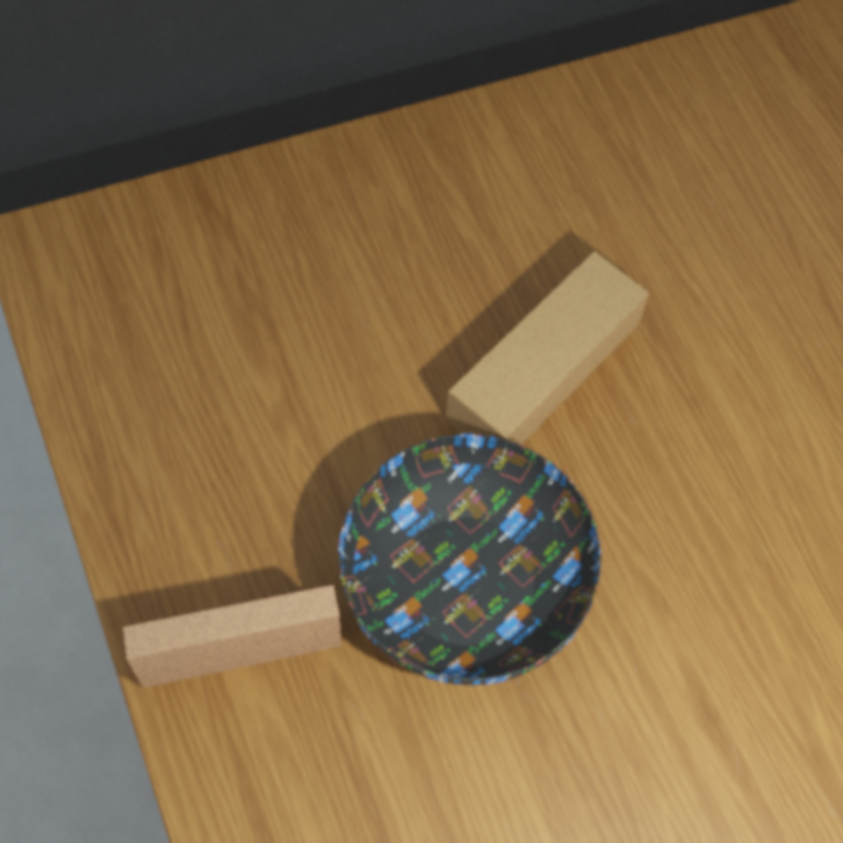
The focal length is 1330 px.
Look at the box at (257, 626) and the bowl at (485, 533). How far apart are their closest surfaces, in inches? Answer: 0.3 inches.
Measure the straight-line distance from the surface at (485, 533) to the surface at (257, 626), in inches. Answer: 7.5 inches.
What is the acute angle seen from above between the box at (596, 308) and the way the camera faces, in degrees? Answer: 39 degrees.
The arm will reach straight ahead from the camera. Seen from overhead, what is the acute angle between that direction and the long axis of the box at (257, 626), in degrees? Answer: 74 degrees.
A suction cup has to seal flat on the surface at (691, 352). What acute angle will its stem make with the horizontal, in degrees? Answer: 90 degrees.
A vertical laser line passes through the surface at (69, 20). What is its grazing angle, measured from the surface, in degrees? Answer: 0 degrees.
